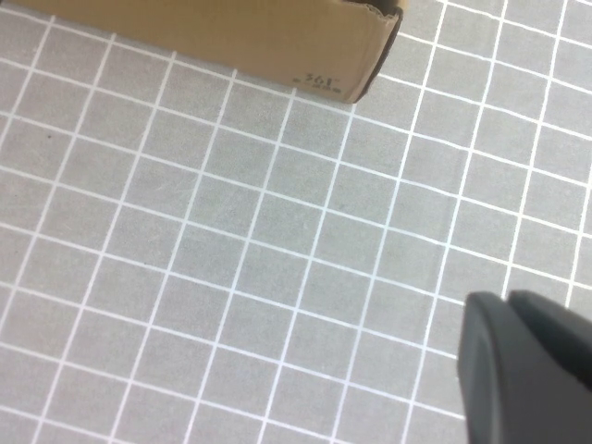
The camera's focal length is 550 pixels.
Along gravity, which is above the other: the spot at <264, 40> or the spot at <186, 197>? the spot at <264, 40>
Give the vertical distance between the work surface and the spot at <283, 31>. 82 mm
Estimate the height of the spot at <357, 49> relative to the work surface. 84 mm
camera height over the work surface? 405 mm
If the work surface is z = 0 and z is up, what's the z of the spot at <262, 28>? 76 mm
